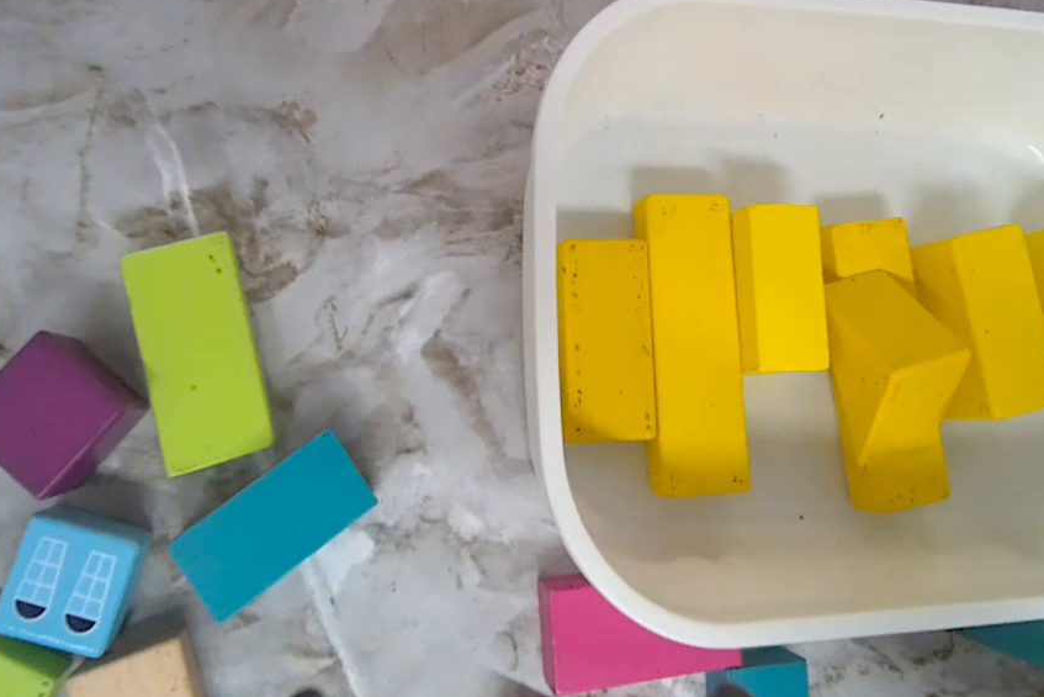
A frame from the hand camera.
Q1. From the camera's view, which side of the short yellow block at (x=780, y=288) should I push, right or left, to slide it toward the small teal cube at (x=58, y=607)?
A: left B: right
A1. B: right

Q2. Reading this photo left to right like a line of text, which comes first, the small teal cube at (x=58, y=607) or the short yellow block at (x=780, y=288)?
A: the short yellow block B: the small teal cube
A2. B: the small teal cube

